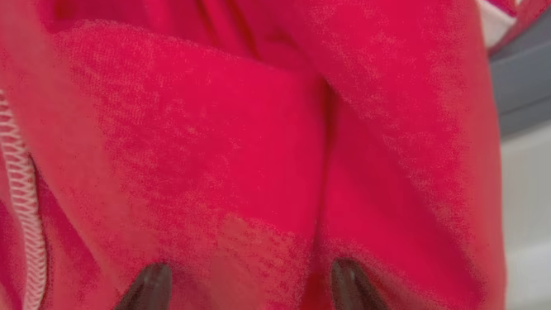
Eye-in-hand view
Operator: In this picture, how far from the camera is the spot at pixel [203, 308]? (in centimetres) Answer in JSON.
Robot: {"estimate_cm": 9.9}
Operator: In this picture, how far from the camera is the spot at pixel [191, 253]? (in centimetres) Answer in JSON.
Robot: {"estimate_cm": 9.5}
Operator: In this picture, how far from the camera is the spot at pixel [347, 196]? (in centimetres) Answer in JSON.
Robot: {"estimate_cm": 10.1}
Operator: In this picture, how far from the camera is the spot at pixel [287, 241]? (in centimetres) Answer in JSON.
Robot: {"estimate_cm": 9.4}
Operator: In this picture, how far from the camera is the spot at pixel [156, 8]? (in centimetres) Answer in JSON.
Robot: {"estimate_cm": 9.2}
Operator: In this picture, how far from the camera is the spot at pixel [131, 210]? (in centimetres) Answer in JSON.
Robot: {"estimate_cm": 9.4}
